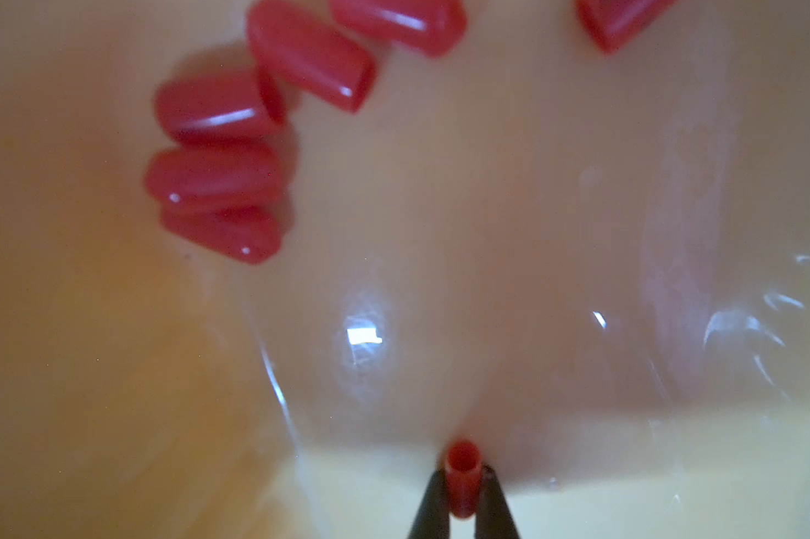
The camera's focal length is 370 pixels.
### wrist cam says up or down from the gripper's centerline for the small bright red rubber sleeve at [307, 53]?
up

### In image terms, is the small bright red rubber sleeve at [307, 53] left of the end effector? (Y/N)
Y

### What's the depth of the small bright red rubber sleeve at [307, 53] in this frame?
5.4cm

